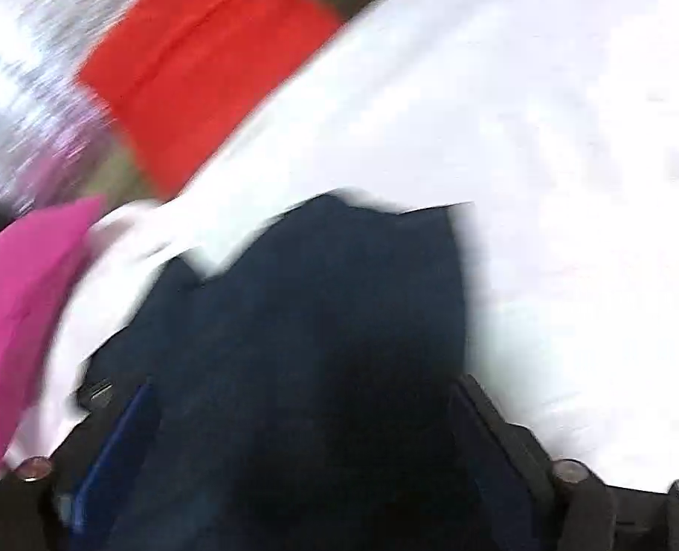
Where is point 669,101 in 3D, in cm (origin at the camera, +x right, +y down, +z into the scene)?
(17.9, -8.8, 18.4)

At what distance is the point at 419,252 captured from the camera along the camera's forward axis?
0.785 ft

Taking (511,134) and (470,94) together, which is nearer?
(511,134)

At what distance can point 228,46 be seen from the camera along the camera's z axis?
1.919 ft

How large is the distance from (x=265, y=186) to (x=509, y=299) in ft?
0.95

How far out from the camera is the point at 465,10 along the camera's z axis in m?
0.36

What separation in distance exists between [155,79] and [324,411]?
0.63m

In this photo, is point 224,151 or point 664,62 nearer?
point 664,62

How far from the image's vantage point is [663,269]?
157mm

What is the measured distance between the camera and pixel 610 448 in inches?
5.46

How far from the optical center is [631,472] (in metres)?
0.13

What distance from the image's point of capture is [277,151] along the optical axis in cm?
45.2

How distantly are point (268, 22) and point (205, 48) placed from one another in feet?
0.34

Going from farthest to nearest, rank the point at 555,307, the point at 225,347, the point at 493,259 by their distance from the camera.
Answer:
1. the point at 225,347
2. the point at 493,259
3. the point at 555,307

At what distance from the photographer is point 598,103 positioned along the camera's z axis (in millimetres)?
218

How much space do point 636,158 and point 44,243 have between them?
55.3 centimetres

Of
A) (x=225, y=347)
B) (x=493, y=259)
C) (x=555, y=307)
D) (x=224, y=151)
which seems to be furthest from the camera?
(x=224, y=151)

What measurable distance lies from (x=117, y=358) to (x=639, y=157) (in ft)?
1.28

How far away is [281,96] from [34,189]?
63.8cm

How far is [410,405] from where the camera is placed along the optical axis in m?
0.19

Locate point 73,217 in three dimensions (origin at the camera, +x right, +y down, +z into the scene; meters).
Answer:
(-0.305, -0.064, 0.462)

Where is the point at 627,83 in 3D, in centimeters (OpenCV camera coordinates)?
(16.9, -10.7, 20.9)

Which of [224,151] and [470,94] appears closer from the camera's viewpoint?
[470,94]
